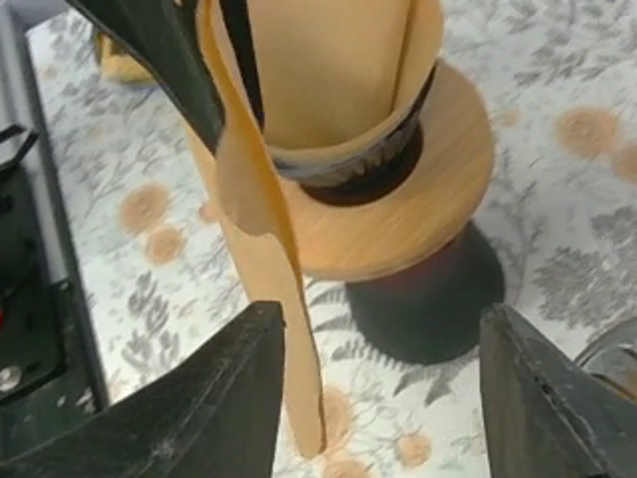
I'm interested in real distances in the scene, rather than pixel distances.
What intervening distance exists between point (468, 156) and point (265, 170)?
0.625 feet

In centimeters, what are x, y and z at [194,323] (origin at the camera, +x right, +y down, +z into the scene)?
(-7.6, 5.2, 54.4)

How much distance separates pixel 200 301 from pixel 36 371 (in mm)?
111

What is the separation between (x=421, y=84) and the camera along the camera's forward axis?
1.047ft

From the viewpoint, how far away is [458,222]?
35.2cm

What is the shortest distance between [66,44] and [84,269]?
9.46 inches

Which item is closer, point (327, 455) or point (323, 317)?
point (327, 455)

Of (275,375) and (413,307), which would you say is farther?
(413,307)

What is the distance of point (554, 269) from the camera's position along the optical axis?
1.569 ft

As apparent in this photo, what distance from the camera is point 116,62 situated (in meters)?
0.66

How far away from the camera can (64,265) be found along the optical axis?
0.60 metres

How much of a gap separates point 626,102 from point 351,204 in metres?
0.25

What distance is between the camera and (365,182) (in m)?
0.35

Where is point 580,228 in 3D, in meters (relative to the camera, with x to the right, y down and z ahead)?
(0.151, -0.006, 0.487)

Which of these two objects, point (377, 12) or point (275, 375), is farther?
point (377, 12)

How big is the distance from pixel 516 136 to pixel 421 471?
21.7 centimetres

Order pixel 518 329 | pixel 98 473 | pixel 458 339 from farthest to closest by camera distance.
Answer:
pixel 458 339 > pixel 518 329 > pixel 98 473

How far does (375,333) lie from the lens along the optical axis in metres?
0.47

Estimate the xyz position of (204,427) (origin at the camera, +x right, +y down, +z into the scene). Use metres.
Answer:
(-0.012, 0.019, 0.091)

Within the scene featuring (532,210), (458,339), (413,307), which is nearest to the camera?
(413,307)

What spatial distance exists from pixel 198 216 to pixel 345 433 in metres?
0.19

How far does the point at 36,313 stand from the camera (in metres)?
0.58

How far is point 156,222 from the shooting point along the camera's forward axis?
0.60 meters
